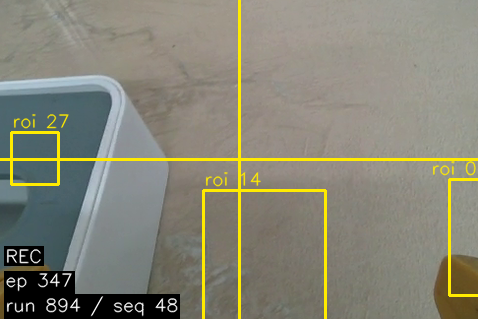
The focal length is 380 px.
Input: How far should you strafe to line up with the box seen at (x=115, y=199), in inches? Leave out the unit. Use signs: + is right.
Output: -1.9
